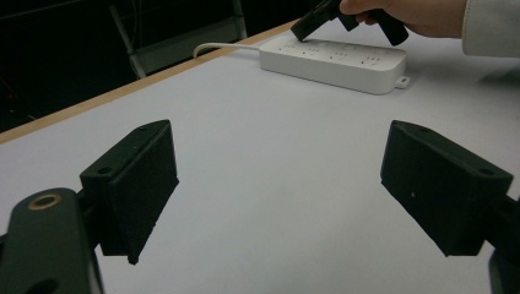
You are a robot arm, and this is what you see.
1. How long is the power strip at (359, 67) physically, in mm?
200 mm
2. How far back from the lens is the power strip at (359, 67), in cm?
31.3 cm
